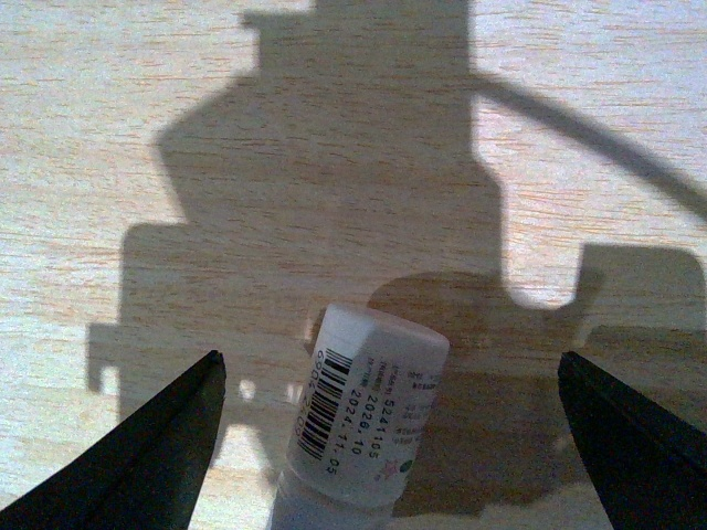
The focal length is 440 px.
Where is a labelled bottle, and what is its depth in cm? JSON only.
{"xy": [363, 409], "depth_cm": 8.9}
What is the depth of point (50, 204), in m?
0.134
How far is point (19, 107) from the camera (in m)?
0.137
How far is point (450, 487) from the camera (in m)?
0.114
